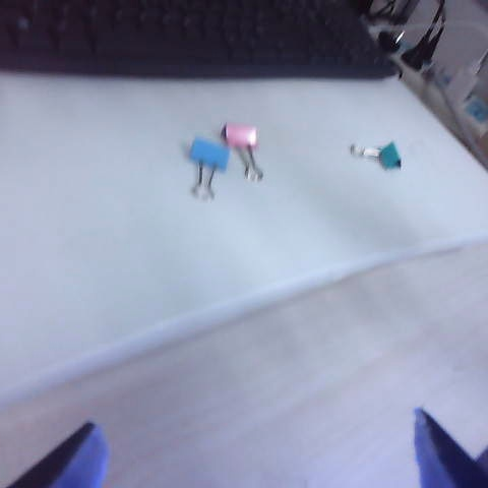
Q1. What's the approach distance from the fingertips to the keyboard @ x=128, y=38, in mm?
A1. The forward distance from the fingertips along the tool axis to the keyboard @ x=128, y=38 is 303 millimetres.

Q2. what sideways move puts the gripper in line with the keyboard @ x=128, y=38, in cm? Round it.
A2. The lateral move that lines the hand up with the keyboard @ x=128, y=38 is 12 centimetres to the left.

